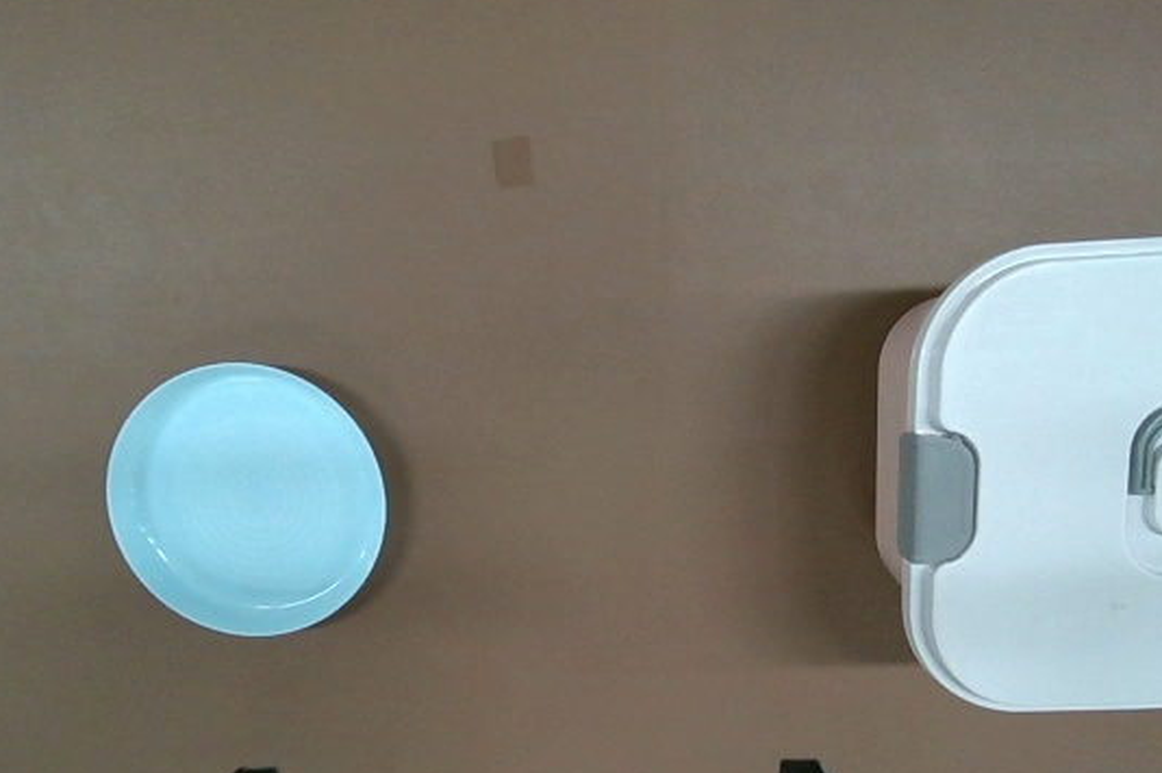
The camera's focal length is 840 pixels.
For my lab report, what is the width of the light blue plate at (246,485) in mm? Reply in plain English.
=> Something like 185 millimetres.
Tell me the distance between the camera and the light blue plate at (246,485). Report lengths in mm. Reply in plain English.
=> About 565 millimetres.
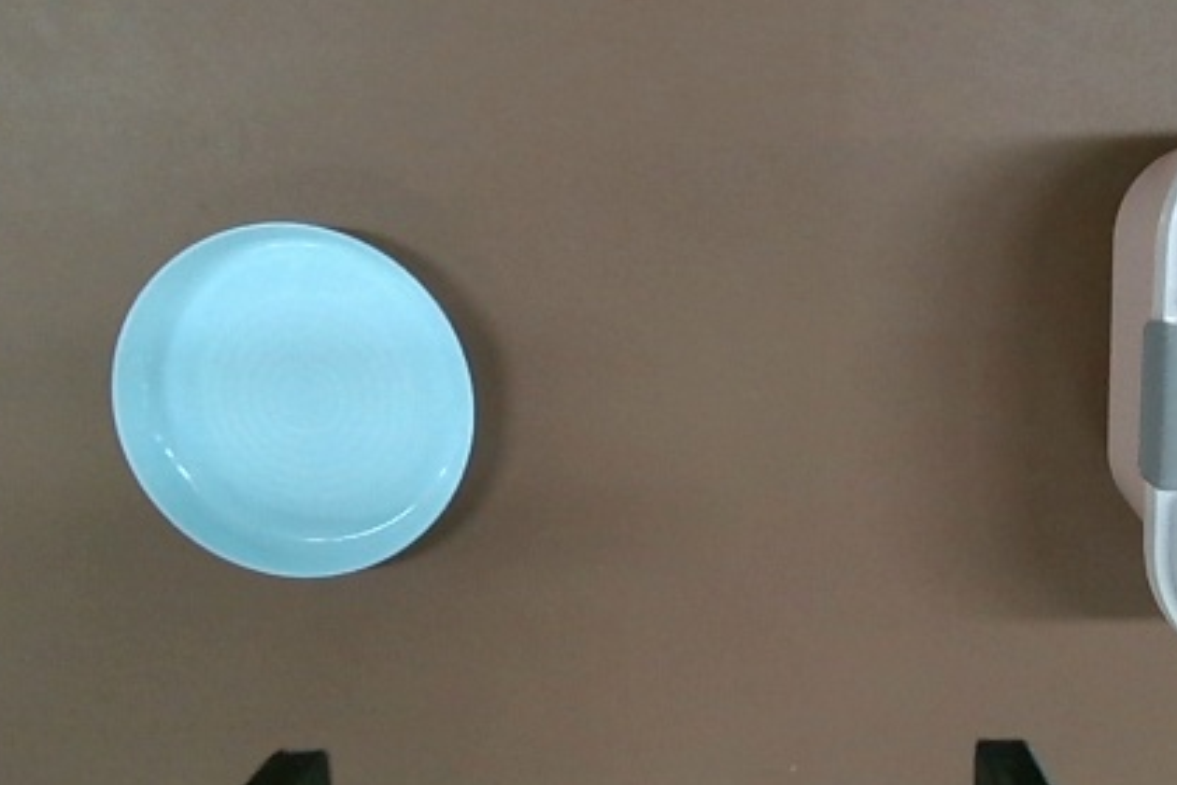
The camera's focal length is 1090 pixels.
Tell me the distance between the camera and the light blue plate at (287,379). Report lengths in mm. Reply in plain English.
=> About 562 millimetres.
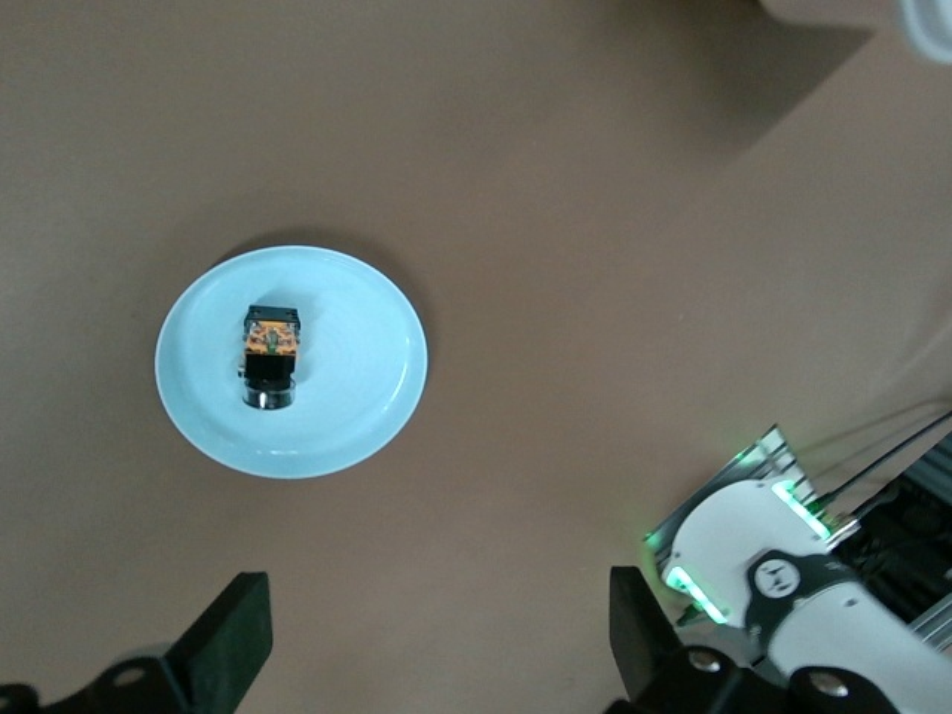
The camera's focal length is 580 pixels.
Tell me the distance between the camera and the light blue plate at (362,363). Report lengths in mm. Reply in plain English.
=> About 439 millimetres.
